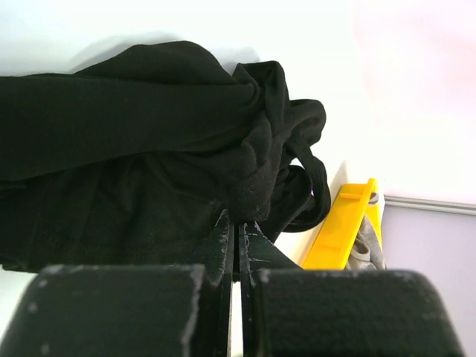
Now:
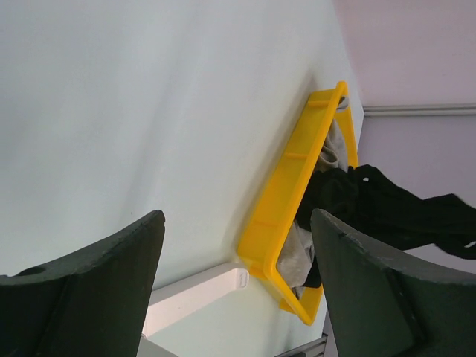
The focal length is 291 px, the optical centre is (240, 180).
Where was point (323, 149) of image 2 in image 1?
[356, 240]
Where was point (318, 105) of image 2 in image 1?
[351, 197]
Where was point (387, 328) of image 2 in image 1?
on the gripper
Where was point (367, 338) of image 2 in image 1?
on the gripper
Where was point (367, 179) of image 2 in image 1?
hidden
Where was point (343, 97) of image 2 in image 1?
[375, 193]
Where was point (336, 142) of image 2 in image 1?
[366, 233]
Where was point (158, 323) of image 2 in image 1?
out of view
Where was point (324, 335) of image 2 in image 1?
out of view
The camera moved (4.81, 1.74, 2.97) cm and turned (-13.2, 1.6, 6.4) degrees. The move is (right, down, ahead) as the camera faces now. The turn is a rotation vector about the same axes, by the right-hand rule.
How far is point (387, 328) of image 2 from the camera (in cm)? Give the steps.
In image 1: it moves with the camera, so can't triangulate
Depth by eye ≈ 7.3 cm
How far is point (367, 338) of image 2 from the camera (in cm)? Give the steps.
In image 1: it moves with the camera, so can't triangulate
Depth by eye ≈ 8.5 cm
